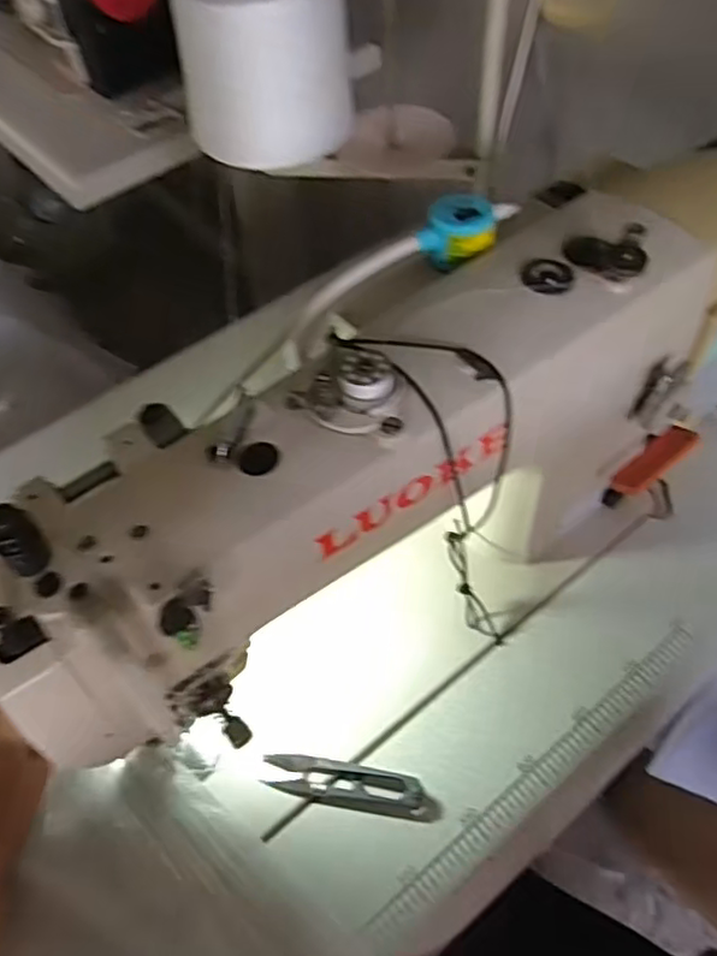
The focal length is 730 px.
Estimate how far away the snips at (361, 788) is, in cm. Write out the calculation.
Endpoints: (262, 781), (440, 814)
Physical size ~ 11.5 cm
Size in the image = sqrt((440 - 262)**2 + (814 - 781)**2) = 181 px
Depth = focal length * physical size / size in the image = 730 * 11.5 / 181 = 46.4 cm
